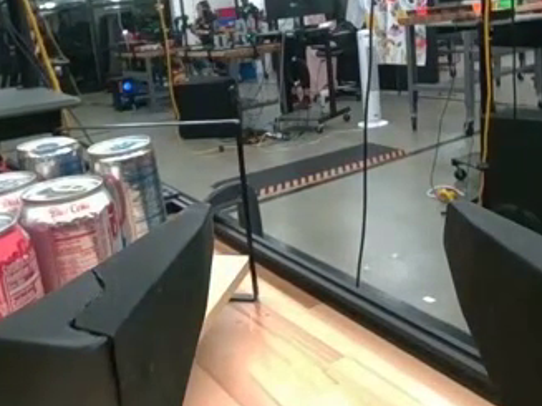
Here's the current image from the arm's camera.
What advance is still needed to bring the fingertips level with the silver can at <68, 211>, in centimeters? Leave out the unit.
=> 21.4
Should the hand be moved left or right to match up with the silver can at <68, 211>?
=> left
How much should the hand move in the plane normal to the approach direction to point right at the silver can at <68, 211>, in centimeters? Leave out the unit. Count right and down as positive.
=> [-15.3, 11.8]
